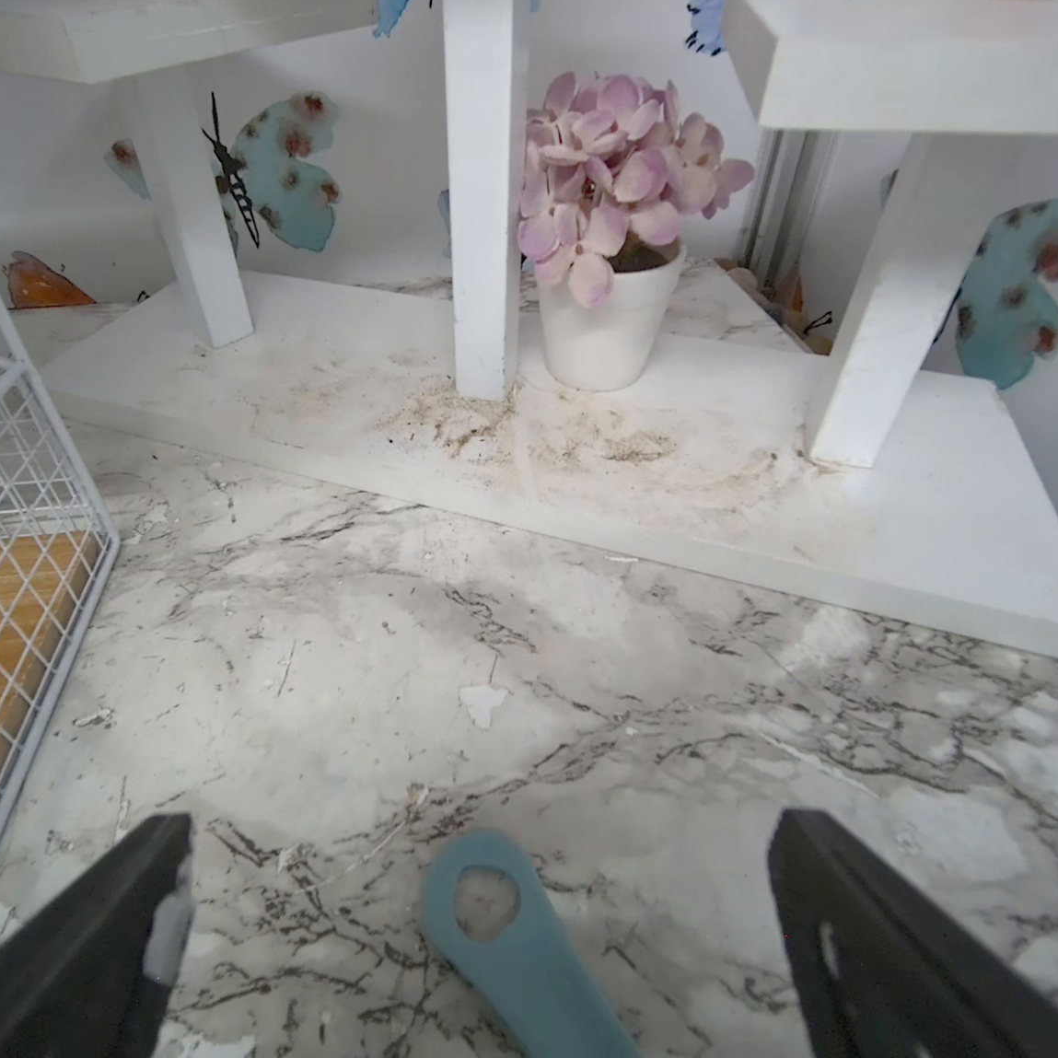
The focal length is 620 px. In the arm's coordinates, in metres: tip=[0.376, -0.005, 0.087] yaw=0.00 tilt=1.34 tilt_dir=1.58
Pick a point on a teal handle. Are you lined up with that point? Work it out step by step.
Teal handle: pixel (506, 940)
Where the gripper would land, going straight down: (472, 1010)
Gap right in the picture ≈ 0.008 m
Gap up in the picture ≈ 0.012 m
Picture right, in the arm's axes = (cos(yaw), sin(yaw)) = (cos(0.00), sin(0.00)) = (1.000, 0.000)
Picture up, in the arm's axes = (-sin(yaw), cos(yaw)) = (0.000, 1.000)
Move = gap right * picture right + gap up * picture up = 0.008 * (1.000, 0.000) + 0.012 * (0.000, 1.000) = (0.008, 0.012) m
Target = tip + move = (0.376, -0.005) + (0.008, 0.012) = (0.384, 0.007) m
Length of the move = sqrt(0.008^2 + 0.012^2) = 0.014 m
Lined up (within 0.02 m)? 0.014 < 0.02, so yes
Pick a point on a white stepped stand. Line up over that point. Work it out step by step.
White stepped stand: pixel (681, 489)
Where the gripper would land, going straight down: (472, 1010)
Gap right in the picture ≈ 0.085 m
Gap up in the picture ≈ 0.159 m
Picture right, in the arm's axes = (cos(yaw), sin(yaw)) = (cos(0.00), sin(0.00)) = (1.000, 0.000)
Picture up, in the arm's axes = (-sin(yaw), cos(yaw)) = (0.000, 1.000)
Move = gap right * picture right + gap up * picture up = 0.085 * (1.000, 0.000) + 0.159 * (0.000, 1.000) = (0.085, 0.159) m
Target = tip + move = (0.376, -0.005) + (0.085, 0.159) = (0.461, 0.154) m
Length of the move = sqrt(0.085^2 + 0.159^2) = 0.180 m
Already lined up (within 0.02 m)? 0.180 >= 0.02, so no
